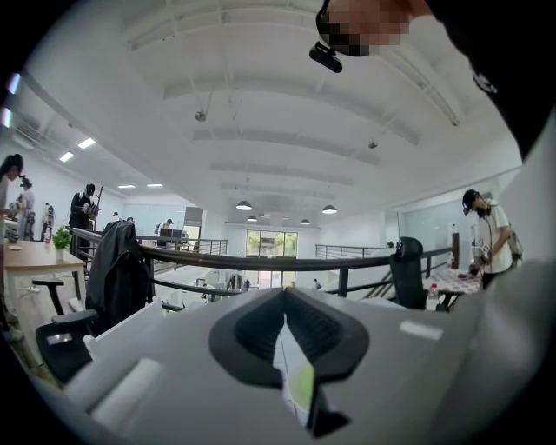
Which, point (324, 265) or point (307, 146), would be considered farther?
point (307, 146)

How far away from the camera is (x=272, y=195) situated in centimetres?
574.1

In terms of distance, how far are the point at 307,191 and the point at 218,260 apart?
5023 millimetres

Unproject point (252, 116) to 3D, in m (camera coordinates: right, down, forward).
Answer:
(-0.602, -2.256, 2.330)

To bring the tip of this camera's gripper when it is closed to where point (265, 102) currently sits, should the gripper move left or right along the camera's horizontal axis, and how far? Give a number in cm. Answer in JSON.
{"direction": "left", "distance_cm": 30.0}

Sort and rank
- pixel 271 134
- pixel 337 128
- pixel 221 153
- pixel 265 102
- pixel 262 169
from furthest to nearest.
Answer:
pixel 262 169 → pixel 221 153 → pixel 271 134 → pixel 337 128 → pixel 265 102

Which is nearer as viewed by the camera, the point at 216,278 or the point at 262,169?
the point at 262,169

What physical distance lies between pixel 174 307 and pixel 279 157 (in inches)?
154.36

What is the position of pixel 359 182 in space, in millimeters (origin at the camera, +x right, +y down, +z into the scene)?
(2972, -1533, 4433)

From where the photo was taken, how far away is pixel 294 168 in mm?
4097

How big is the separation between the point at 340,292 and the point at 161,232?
4.808 meters

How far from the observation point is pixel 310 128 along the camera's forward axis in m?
2.580

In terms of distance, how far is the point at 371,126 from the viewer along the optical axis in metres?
2.165

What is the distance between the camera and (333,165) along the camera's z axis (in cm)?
374.2

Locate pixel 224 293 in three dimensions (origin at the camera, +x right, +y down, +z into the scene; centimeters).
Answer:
(-35.1, 44.5, 73.0)

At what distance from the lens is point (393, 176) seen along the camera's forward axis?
3.539 metres

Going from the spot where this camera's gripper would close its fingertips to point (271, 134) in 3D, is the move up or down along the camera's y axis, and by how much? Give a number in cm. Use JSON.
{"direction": "up", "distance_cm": 223.6}

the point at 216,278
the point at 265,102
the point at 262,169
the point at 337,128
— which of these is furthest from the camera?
the point at 216,278

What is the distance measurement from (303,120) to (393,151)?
2.554 m

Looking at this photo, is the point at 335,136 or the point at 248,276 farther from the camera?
the point at 248,276

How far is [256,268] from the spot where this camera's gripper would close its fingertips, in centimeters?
71.7

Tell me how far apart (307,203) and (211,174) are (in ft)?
14.399

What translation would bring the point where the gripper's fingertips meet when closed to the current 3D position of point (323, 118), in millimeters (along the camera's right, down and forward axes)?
(893, -2237, 2155)

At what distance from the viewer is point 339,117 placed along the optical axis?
2172 millimetres

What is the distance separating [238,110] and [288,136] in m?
1.297

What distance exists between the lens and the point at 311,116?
226.2 cm

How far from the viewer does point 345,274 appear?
86.1cm
